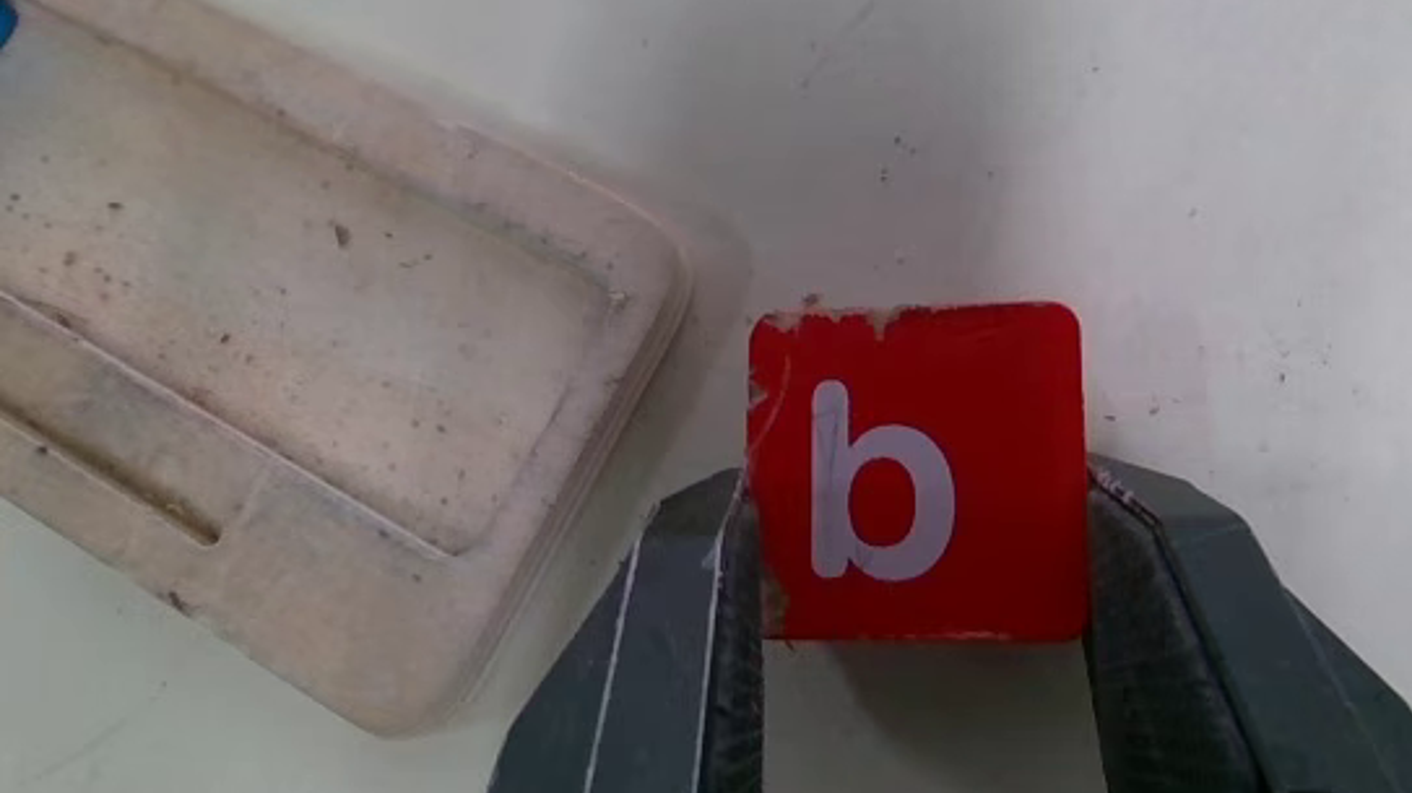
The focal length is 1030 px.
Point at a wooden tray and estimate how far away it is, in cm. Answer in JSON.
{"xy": [331, 347], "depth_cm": 11.7}
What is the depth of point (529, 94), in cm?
12.1
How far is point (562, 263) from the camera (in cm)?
11.5
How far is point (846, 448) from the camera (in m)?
0.095
